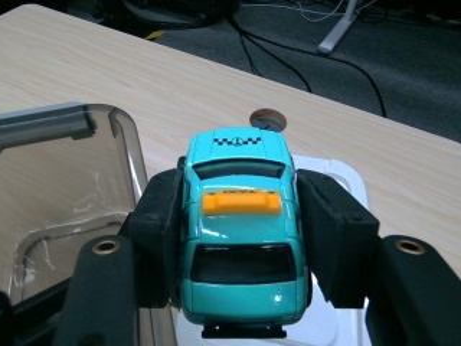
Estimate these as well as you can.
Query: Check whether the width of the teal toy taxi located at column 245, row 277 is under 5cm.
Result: yes
